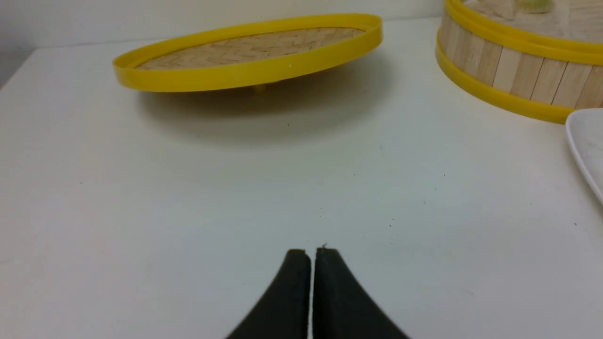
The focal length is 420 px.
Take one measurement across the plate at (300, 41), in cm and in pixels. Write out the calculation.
Real span ~ 22.7 cm
Edge pixels: (116, 77), (381, 32)
Apparent span = sqrt((381 - 116)**2 + (77 - 32)**2) = 269 px
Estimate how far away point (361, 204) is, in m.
0.311
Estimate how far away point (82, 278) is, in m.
0.272
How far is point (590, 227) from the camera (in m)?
0.287
